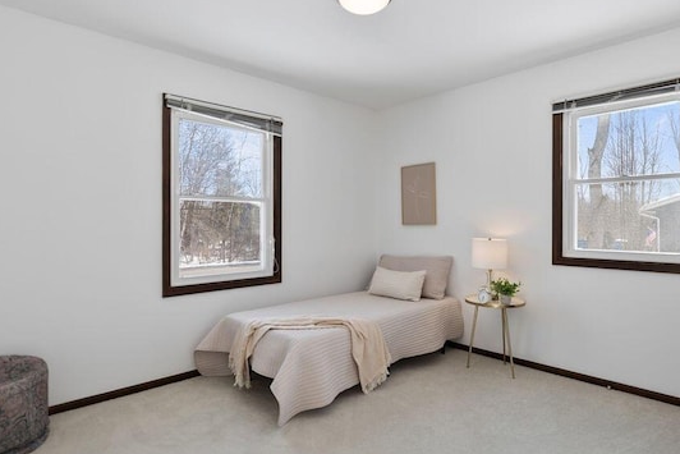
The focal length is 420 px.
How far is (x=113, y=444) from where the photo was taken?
2351 millimetres

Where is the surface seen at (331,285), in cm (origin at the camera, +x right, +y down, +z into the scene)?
(-8, 62, 445)

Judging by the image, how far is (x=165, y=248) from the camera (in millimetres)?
3259

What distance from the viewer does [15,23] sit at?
8.81 ft

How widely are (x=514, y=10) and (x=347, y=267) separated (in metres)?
2.85

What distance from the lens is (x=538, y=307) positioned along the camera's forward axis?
137 inches

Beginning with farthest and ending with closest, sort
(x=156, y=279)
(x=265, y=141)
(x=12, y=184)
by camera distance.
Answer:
(x=265, y=141)
(x=156, y=279)
(x=12, y=184)

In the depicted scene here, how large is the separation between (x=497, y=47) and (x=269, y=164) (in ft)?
7.03

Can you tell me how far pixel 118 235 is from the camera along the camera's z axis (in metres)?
3.05

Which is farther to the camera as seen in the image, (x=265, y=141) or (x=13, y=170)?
(x=265, y=141)

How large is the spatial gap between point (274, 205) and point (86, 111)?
1.62m

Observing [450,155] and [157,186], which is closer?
[157,186]

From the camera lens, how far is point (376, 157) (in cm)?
491

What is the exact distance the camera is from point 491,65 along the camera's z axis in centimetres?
352

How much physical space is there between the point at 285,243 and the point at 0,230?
210 cm

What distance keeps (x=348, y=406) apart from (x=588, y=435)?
1.45 metres

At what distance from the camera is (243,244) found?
3811 millimetres

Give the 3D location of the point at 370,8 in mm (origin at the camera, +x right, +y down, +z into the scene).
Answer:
(174, -1249, 2435)

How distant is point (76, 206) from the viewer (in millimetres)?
2873

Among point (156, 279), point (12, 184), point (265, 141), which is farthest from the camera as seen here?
point (265, 141)

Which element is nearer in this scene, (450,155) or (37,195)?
(37,195)

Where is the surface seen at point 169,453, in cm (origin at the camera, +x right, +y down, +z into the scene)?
(-91, 121, 225)

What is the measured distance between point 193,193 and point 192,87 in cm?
84
